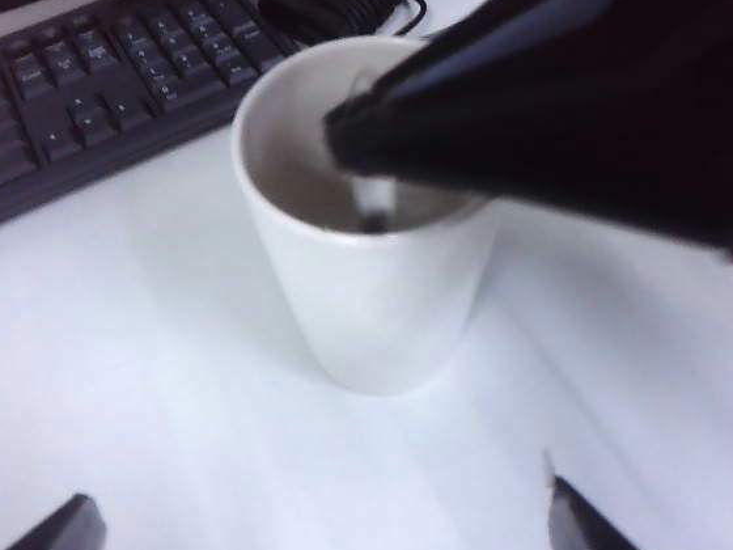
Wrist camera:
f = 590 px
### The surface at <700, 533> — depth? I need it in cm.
22 centimetres

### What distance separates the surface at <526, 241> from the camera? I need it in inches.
12 inches

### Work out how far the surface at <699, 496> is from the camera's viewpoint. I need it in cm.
23 centimetres

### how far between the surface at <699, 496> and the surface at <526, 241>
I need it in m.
0.13 metres

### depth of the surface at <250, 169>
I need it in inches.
7 inches

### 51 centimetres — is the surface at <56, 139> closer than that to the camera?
Yes

